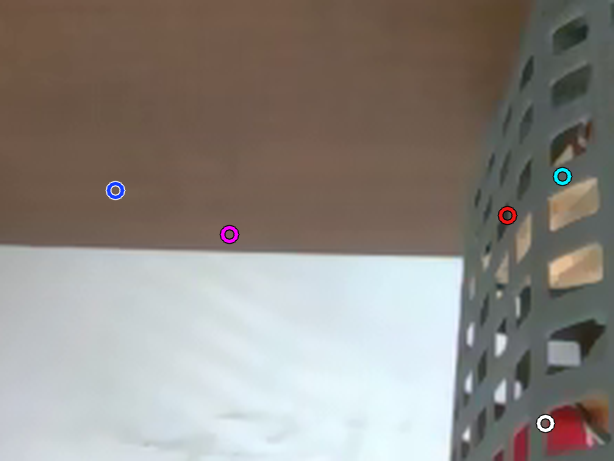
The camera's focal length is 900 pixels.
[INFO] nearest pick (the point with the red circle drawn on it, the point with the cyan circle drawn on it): the point with the cyan circle drawn on it
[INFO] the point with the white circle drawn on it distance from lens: 26 cm
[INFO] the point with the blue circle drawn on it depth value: 55 cm
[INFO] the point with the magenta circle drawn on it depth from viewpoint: 60 cm
